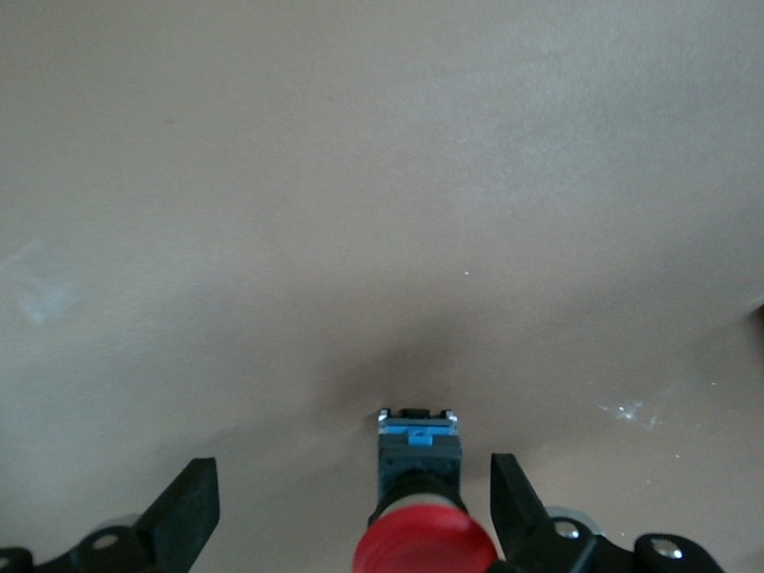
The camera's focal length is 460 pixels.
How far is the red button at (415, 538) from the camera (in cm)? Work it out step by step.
Actual size ≈ 3.4 cm
Edges: (362, 538), (490, 538)
Size in the image = 490 - 362 = 128 px
Distance from the camera = focal length * actual size / size in the image = 460 * 3.4 / 128 = 12.2 cm
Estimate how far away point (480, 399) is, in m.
0.191
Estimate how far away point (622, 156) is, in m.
0.177
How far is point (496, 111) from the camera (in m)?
0.175
